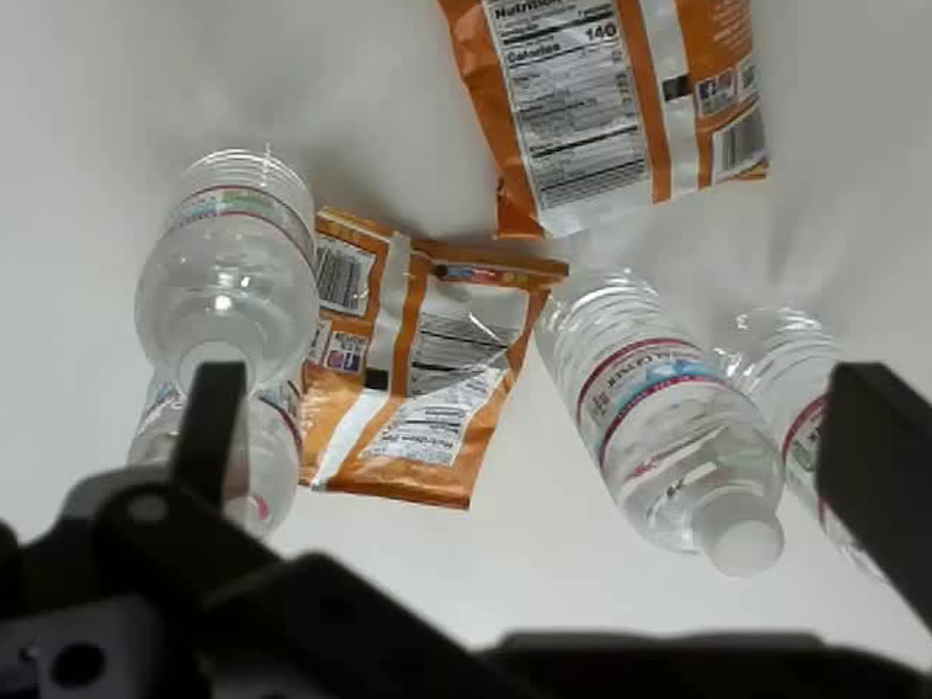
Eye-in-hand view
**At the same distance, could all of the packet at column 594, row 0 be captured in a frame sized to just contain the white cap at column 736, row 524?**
no

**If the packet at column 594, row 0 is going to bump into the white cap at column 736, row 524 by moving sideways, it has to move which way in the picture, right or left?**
right

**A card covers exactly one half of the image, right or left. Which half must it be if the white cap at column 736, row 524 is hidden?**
right

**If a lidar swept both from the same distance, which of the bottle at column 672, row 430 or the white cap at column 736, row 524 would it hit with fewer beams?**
the white cap

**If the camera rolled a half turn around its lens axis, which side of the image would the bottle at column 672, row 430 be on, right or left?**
left

